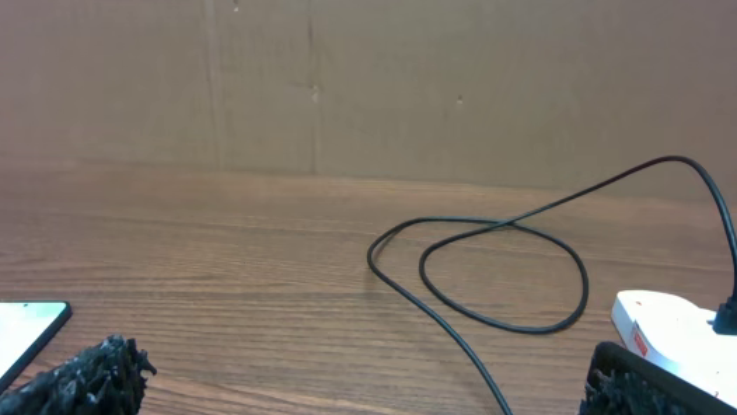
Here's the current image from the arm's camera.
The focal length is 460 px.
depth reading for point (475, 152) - 60.6 cm
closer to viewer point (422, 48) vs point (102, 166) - point (422, 48)
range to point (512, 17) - 53.1 cm
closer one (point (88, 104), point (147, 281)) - point (147, 281)
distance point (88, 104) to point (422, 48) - 49.2 cm
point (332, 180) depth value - 63.5 cm
